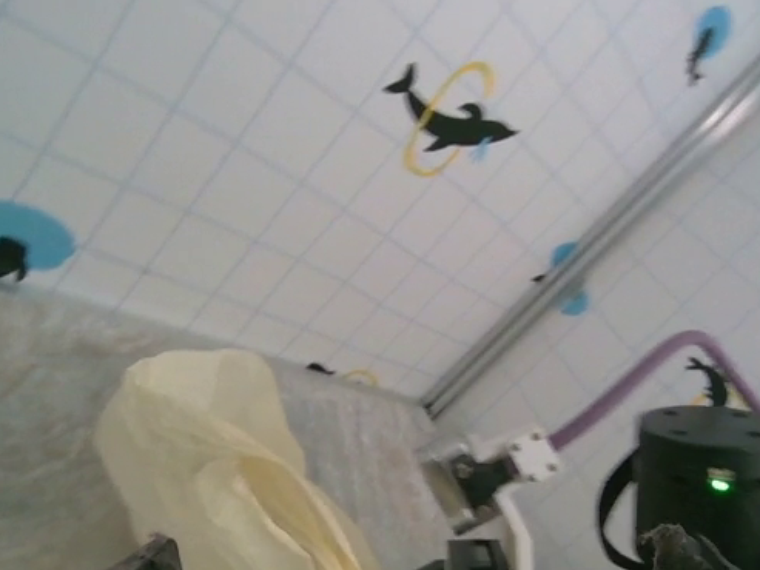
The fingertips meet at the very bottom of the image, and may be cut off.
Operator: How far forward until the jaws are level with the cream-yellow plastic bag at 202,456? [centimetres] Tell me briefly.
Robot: Close to 12.1 cm.
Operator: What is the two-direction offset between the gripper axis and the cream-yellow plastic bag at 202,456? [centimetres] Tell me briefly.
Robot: The gripper should go 8.2 cm left and 6.8 cm down.
